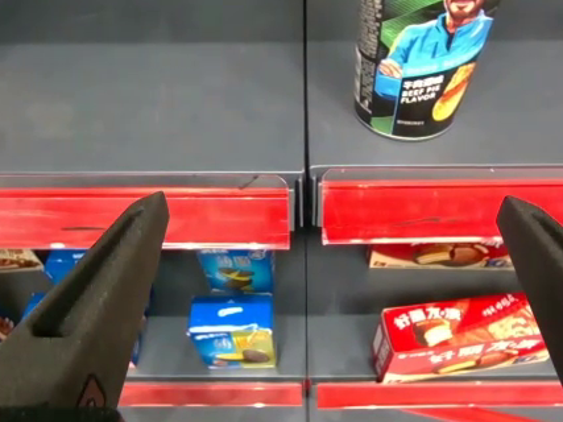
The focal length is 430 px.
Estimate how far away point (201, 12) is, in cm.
36.6
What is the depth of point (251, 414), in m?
0.707
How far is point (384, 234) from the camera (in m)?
0.279
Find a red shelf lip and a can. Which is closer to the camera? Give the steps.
Red shelf lip: pixel (232, 216), depth ≈ 26.2 cm
Can: pixel (426, 21), depth ≈ 22.0 cm
Compare the depths: 22.0 < 26.2
Closer to the camera: can
